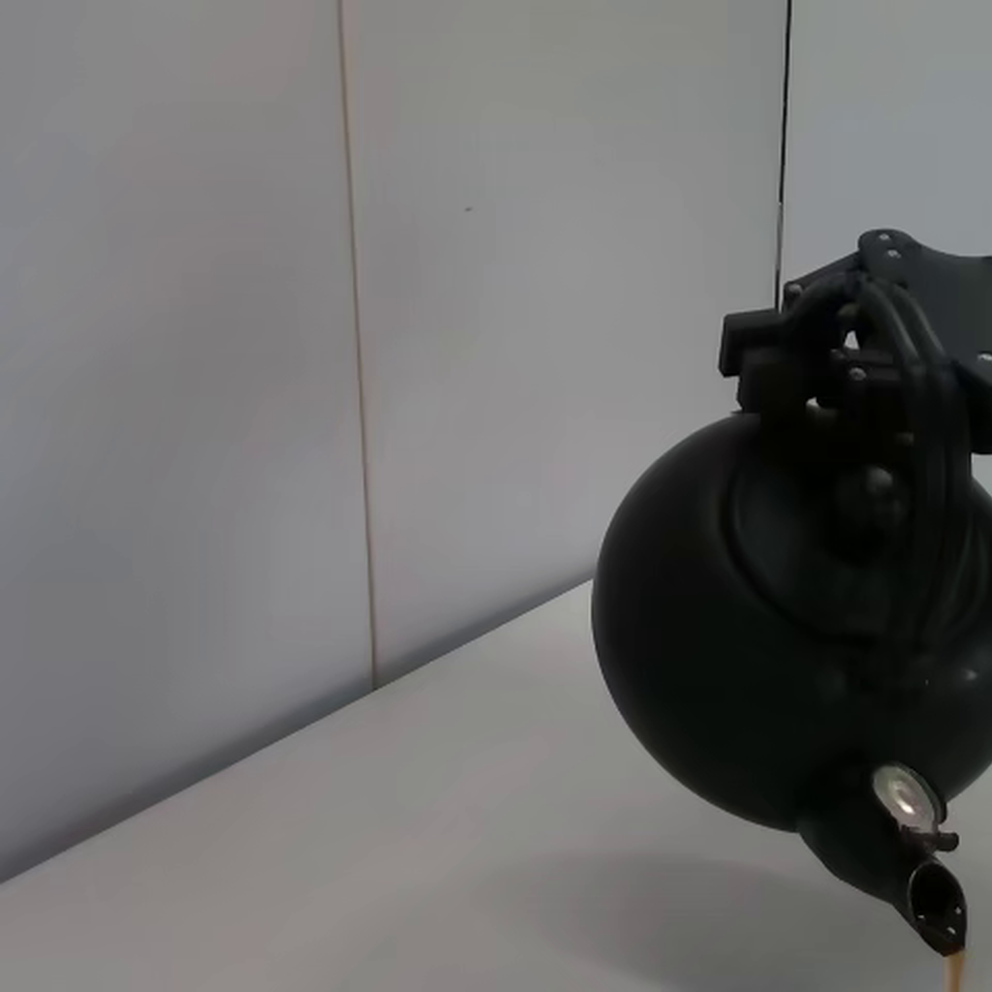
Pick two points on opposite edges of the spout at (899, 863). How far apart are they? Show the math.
Real span ≈ 1.8 cm
Opposite edges: (871, 894), (921, 839)
Span in pixels = √((921 − 871)² + (894 − 839)²) = 74 px
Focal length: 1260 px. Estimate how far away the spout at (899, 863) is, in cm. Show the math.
Depth = focal length × real span / span in pixels = 1260 × 1.8 / 74 = 30.6 cm
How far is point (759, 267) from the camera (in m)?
0.872
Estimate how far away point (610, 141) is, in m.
0.697
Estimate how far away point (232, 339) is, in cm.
49.9
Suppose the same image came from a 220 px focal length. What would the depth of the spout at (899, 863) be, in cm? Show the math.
Depth = focal length × real span / span in pixels = 220 × 1.8 / 74 = 5.4 cm
